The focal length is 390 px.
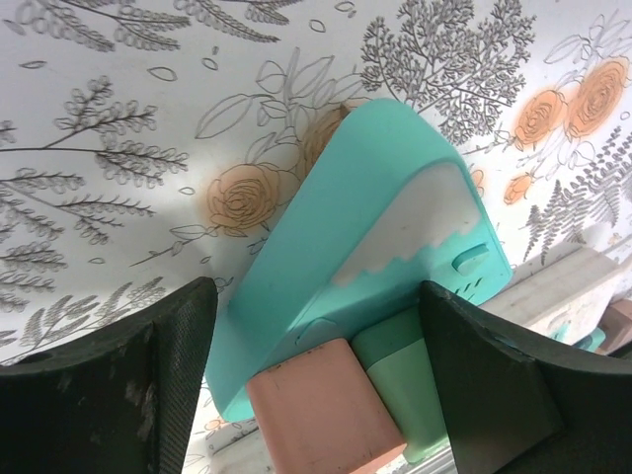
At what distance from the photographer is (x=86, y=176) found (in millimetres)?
112

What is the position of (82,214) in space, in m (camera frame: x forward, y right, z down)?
(0.117, -0.070, -0.007)

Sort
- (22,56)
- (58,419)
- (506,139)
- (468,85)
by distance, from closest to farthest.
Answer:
1. (58,419)
2. (22,56)
3. (468,85)
4. (506,139)

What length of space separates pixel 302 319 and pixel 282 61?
0.080m

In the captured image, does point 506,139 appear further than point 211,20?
Yes

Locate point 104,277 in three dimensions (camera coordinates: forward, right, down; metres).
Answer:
(0.132, -0.071, 0.014)

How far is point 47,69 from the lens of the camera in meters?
0.094

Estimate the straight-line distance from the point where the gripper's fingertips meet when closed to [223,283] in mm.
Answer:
38

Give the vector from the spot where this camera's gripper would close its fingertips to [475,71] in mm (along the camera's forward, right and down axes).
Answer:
(3, 64, -85)

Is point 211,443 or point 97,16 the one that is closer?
point 97,16

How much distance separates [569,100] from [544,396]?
6.96 inches

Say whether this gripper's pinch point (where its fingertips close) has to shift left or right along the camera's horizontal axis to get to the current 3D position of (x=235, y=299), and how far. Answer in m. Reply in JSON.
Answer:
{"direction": "left", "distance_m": 0.031}

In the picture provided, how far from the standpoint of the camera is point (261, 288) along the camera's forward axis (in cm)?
13.7

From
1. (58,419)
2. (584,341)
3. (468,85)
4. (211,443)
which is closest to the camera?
(58,419)

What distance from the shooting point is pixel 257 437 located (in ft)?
0.726

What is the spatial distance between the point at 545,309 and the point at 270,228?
0.665 feet

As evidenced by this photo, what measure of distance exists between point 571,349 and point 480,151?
11.9cm

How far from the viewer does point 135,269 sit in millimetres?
135

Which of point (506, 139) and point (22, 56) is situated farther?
point (506, 139)

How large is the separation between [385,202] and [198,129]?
61 millimetres

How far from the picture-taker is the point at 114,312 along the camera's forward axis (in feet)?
0.463

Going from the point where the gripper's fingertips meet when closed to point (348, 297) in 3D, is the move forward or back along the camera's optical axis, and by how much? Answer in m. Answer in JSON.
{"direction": "back", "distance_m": 0.023}

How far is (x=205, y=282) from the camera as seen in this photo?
0.452 ft

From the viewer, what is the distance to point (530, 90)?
172 mm

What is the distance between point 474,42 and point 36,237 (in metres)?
0.164

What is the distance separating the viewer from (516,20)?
14.8 cm

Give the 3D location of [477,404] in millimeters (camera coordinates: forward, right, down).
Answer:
(93, 40, 40)
